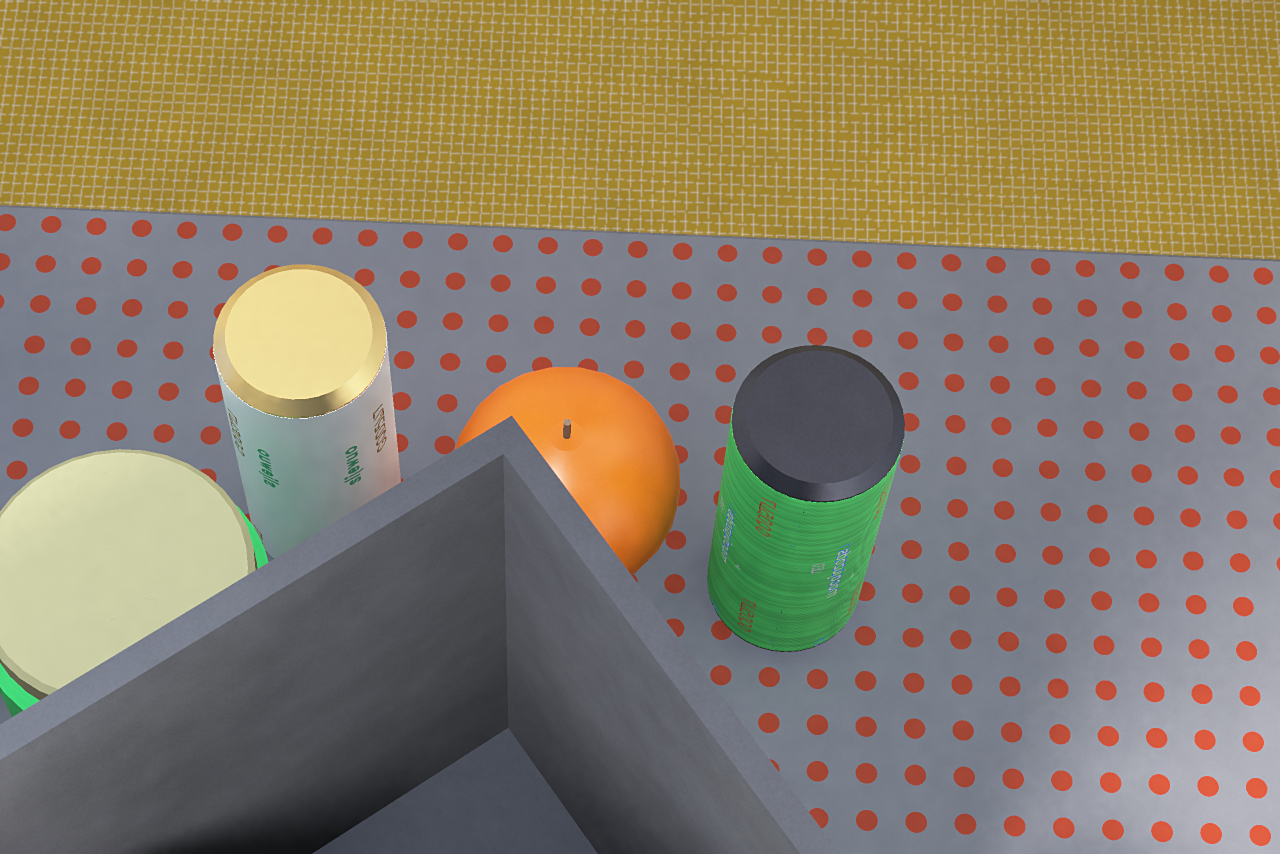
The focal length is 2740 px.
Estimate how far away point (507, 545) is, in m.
0.781
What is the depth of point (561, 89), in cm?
211.2
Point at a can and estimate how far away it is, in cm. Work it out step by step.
Location: (802, 495)
Opposite edges: (722, 478), (881, 518)
Size in the image = √((881 − 722)² + (518 − 478)²) = 164 px
True size ≈ 5.1 cm
Distance from the camera = focal length × true size / size in the image = 2740 × 5.1 / 164 = 85.2 cm
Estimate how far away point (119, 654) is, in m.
0.700
